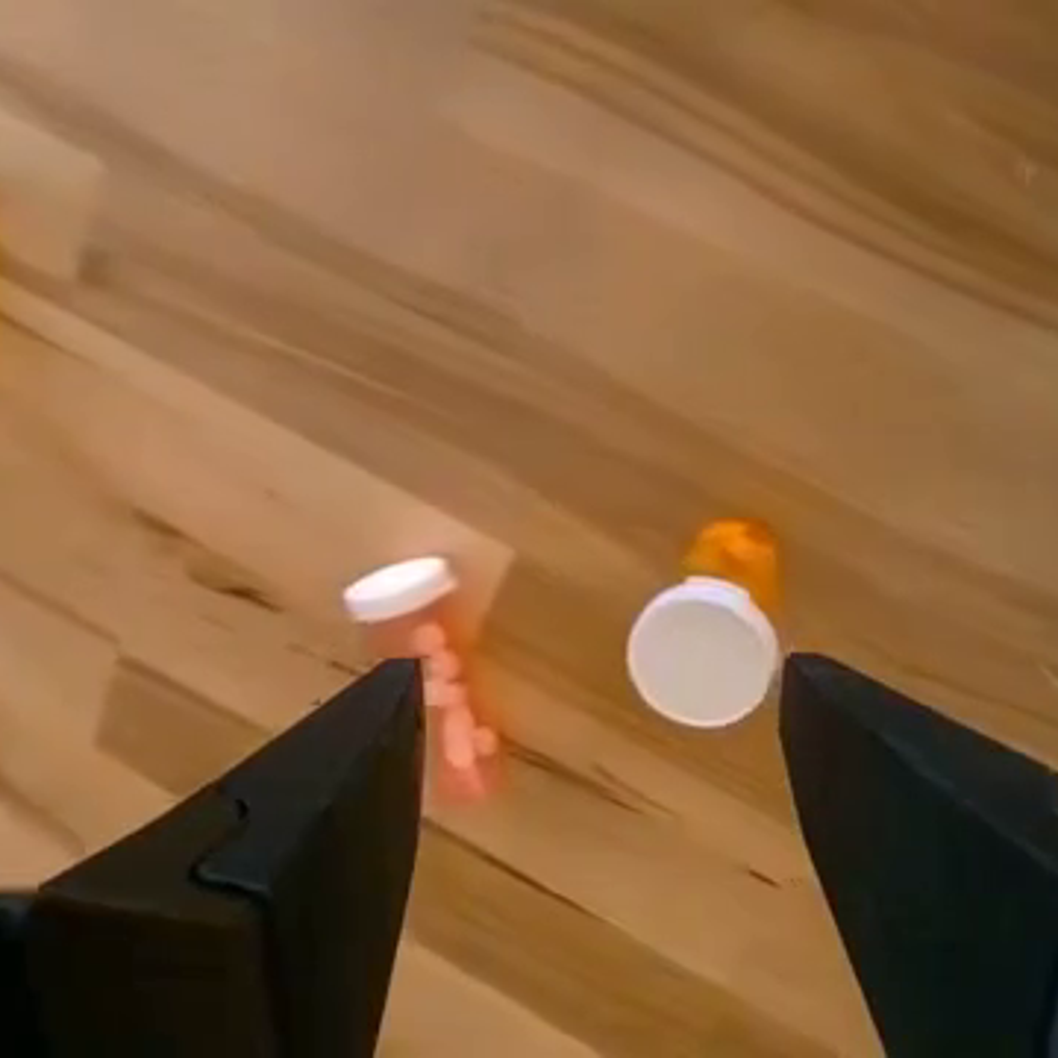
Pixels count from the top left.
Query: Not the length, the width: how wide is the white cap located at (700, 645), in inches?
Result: 1.1 inches
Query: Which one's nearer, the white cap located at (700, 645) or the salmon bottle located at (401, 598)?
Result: the white cap
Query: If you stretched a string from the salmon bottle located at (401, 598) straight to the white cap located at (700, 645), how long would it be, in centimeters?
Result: 9.1 centimeters
